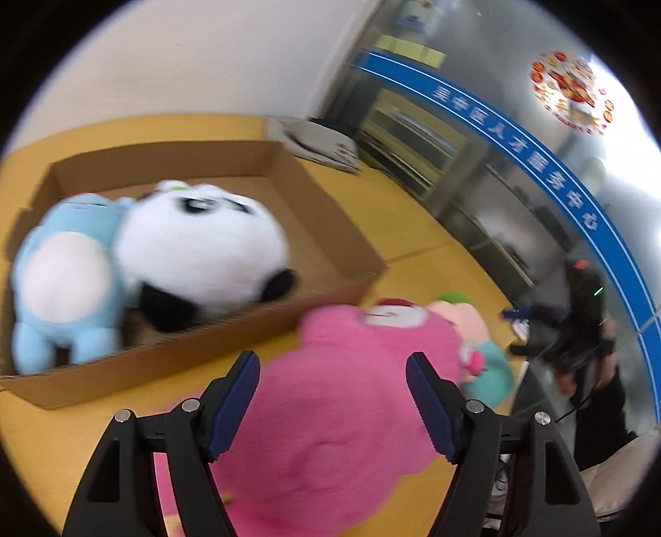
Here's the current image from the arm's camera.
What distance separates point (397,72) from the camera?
70.6 cm.
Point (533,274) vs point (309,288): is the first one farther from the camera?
Yes.
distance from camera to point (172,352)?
16.7 cm.
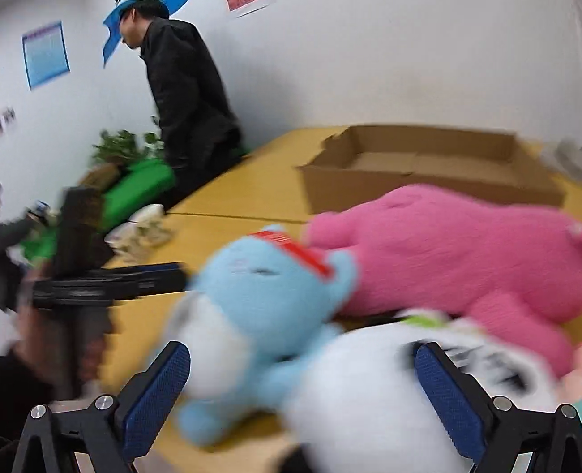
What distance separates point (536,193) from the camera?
28.0 cm.
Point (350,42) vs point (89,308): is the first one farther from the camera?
Yes.
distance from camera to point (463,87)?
78.3 cm.
